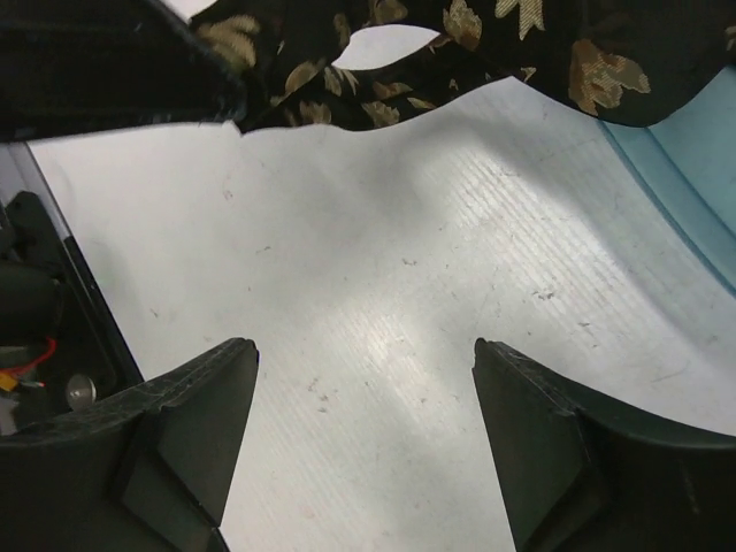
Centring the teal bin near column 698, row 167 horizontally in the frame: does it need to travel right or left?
left
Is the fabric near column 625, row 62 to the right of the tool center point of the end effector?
yes
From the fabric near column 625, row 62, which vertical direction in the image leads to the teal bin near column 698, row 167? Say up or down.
down
